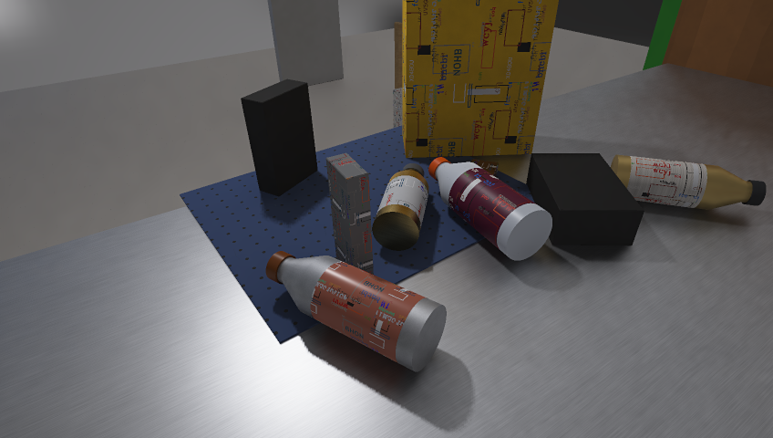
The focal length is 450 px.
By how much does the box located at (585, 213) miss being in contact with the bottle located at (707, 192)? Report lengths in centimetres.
0.5
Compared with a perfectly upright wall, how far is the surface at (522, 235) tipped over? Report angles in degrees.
0
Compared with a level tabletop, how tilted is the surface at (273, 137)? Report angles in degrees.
90
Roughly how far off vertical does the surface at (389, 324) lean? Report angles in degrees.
44
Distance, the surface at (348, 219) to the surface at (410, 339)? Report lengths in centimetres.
12.8
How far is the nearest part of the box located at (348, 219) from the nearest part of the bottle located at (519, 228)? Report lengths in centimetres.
12.9
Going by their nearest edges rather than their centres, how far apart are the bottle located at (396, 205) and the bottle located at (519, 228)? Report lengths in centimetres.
0.6
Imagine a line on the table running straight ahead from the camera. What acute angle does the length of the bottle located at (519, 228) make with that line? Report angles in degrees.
27
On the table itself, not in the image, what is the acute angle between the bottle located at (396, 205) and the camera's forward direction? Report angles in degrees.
12
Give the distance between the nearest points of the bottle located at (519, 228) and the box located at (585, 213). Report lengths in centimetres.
1.4
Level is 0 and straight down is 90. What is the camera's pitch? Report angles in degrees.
34
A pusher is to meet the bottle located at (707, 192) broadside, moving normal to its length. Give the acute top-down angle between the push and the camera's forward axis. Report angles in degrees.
18
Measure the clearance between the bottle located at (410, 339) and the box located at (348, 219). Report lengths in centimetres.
1.1
